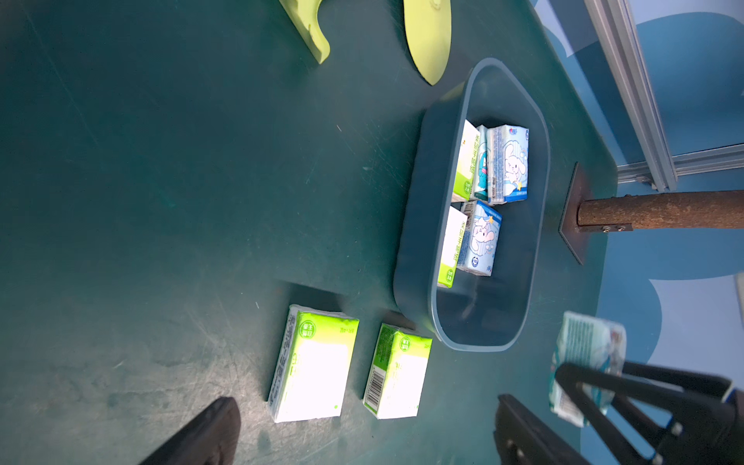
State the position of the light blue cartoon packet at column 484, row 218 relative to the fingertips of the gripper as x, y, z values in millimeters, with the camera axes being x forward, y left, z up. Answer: (194, -130, 79)
